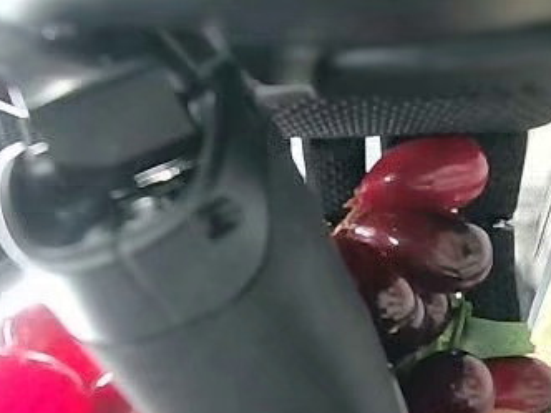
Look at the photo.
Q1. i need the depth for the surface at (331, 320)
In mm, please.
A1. 63 millimetres.

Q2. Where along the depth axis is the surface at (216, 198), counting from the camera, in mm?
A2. 56 millimetres.

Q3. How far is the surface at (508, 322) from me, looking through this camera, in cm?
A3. 12.4 centimetres.

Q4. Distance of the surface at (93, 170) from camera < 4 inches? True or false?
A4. True.

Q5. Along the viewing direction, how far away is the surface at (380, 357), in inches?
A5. 2.8 inches.

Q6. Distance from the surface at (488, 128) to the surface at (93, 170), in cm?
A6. 6.5 centimetres.

